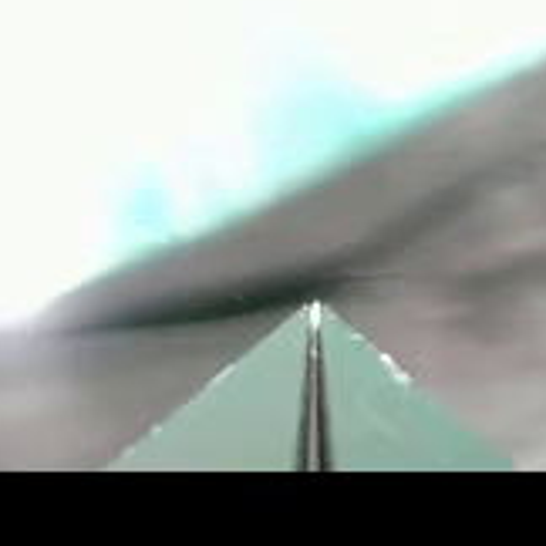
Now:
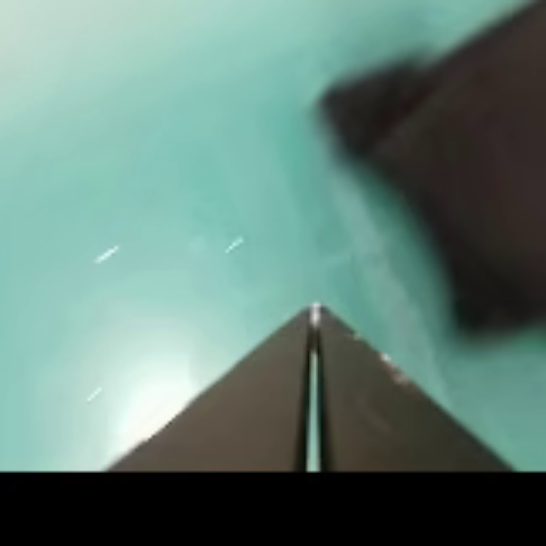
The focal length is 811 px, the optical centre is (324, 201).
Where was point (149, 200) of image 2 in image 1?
out of view
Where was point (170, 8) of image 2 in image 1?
out of view
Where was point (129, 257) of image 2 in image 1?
out of view
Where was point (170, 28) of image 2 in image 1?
out of view
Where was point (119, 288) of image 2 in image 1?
out of view
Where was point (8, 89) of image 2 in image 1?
out of view
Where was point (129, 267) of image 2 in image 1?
out of view
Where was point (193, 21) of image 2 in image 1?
out of view
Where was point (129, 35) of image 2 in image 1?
out of view
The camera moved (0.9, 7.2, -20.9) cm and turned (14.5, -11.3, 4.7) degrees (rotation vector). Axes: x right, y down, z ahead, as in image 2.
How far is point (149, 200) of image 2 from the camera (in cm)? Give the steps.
In image 1: out of view, so can't triangulate
Estimated depth ≈ 51.1 cm
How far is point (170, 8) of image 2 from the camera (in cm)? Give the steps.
In image 1: out of view, so can't triangulate
Estimated depth ≈ 54.7 cm
